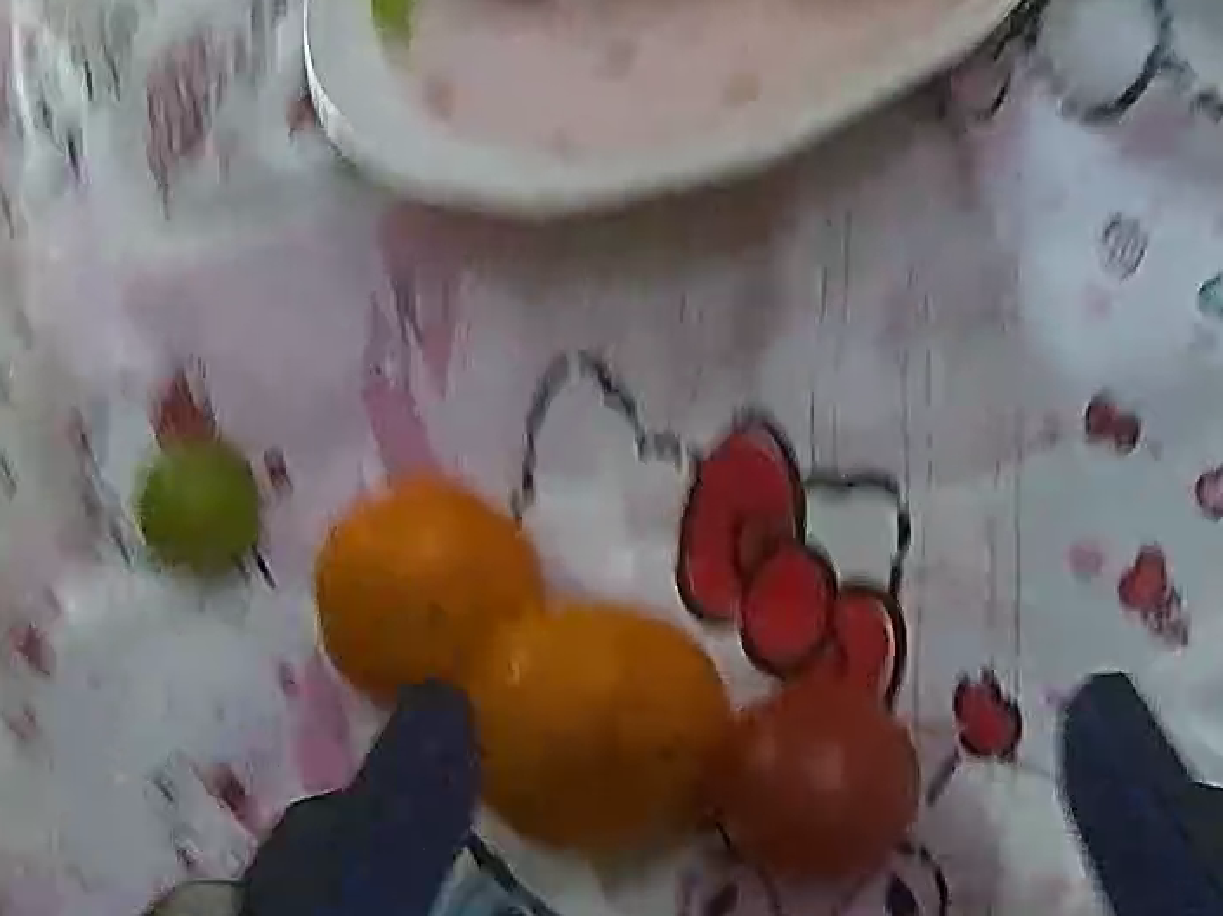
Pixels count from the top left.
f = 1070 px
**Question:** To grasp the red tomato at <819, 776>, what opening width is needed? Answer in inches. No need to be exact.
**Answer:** That'd be about 1 in.

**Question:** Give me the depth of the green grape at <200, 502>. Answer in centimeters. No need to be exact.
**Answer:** It's 21 cm away.

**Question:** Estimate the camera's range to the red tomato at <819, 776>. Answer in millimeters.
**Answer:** About 149 mm.

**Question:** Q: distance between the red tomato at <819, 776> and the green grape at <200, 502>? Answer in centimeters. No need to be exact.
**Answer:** Just about 15 cm.

